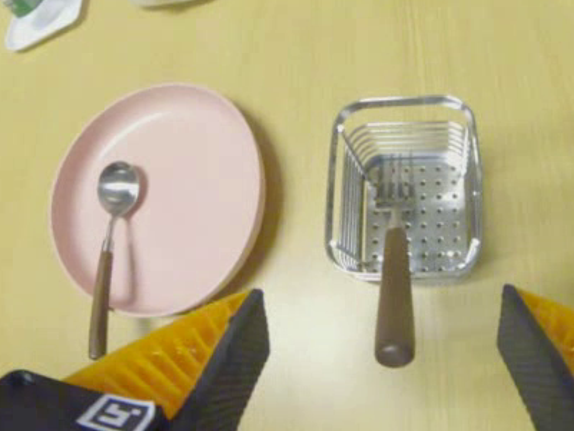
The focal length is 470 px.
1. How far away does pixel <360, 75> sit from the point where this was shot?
35.8 cm
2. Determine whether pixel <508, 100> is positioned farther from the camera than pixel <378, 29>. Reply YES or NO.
NO
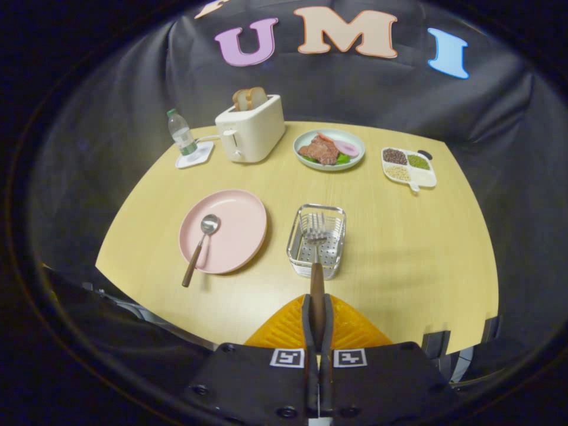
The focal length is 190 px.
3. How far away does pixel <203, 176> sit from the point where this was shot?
54.1 cm
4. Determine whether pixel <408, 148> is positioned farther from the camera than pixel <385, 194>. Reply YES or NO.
YES
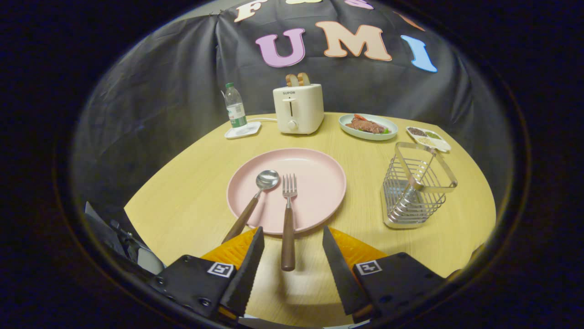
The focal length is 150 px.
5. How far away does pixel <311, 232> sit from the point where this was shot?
18.9 cm
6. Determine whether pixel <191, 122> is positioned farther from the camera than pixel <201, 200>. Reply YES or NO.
YES
